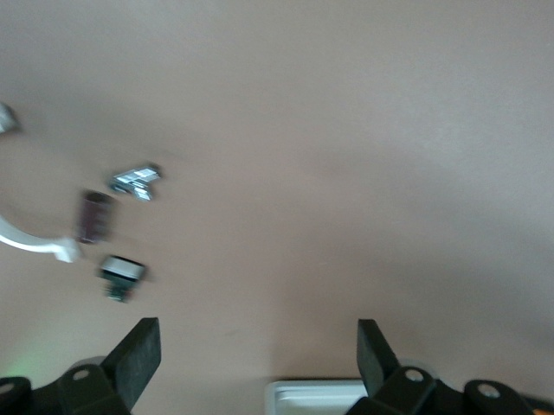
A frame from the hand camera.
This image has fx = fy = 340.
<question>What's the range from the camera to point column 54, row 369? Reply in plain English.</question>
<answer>About 52.1 centimeters.</answer>
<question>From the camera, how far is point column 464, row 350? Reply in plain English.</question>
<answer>Somewhere near 51.9 centimeters.</answer>
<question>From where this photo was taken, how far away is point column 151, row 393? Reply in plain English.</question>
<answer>About 54.2 centimeters.</answer>
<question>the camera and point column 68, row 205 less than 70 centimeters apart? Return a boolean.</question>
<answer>true</answer>
